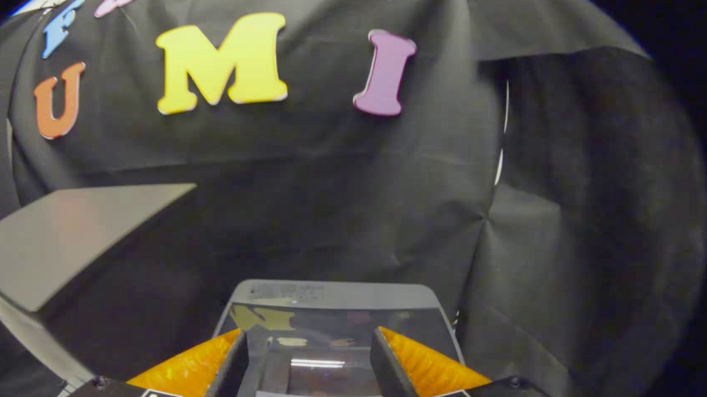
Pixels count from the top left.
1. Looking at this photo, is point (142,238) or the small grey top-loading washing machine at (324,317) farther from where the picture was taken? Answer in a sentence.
When point (142,238) and the small grey top-loading washing machine at (324,317) are compared by camera distance, the farther is the small grey top-loading washing machine at (324,317).
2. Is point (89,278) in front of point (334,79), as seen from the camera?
Yes.
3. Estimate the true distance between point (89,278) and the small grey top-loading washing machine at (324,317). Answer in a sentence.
A string stretched from point (89,278) to the small grey top-loading washing machine at (324,317) would measure 13.8 inches.
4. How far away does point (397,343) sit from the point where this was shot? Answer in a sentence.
From where the picture was taken, point (397,343) is about 4.8 inches away.
